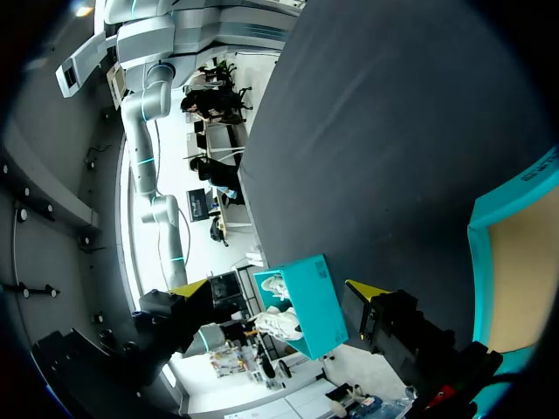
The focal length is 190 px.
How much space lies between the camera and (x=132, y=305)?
1.94 meters

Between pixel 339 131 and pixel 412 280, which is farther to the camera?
pixel 339 131

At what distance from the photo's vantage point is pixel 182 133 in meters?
3.59

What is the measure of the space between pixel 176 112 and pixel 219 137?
1504 mm

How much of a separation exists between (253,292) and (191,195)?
2.12m

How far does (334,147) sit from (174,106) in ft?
16.94

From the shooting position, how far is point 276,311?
0.61m

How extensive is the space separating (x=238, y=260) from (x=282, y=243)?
265.9 cm

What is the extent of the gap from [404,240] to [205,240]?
3.27 meters

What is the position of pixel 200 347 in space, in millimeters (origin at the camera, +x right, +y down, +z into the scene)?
(-258, 447, 457)

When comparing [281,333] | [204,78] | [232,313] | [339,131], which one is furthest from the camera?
[204,78]

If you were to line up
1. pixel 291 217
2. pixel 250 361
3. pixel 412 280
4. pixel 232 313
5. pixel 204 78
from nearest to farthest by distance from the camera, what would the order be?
1. pixel 412 280
2. pixel 291 217
3. pixel 232 313
4. pixel 250 361
5. pixel 204 78

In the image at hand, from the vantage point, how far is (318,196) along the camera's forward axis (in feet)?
1.62

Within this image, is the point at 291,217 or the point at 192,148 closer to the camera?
the point at 291,217

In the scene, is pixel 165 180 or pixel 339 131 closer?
pixel 339 131

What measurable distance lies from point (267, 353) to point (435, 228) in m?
3.08

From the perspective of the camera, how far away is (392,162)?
10.66 inches

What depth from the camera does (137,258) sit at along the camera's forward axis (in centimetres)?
252.5

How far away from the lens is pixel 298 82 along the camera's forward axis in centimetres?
43.9

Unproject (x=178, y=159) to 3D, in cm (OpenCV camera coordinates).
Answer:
(-209.5, -115.9, 338.2)

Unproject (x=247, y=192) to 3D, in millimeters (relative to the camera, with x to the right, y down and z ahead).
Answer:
(-183, -131, 1105)

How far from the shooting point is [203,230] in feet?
10.41

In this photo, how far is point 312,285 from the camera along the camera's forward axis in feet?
1.56
